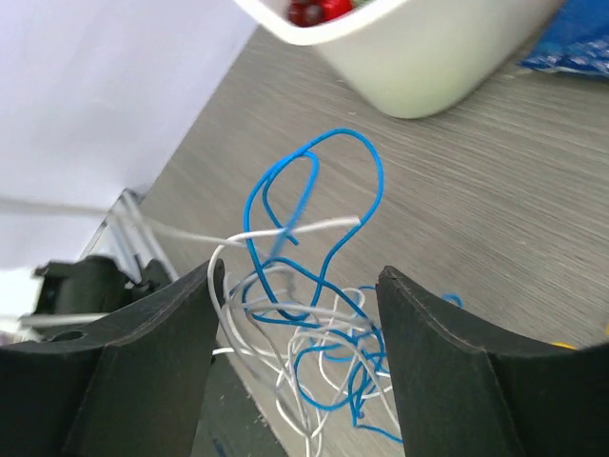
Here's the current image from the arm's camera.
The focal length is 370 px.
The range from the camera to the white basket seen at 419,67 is 10.6 inches.
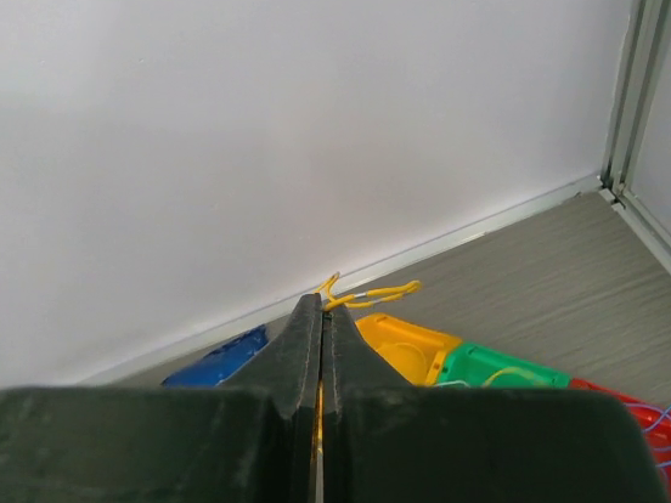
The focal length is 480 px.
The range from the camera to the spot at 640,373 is 20.7 inches.
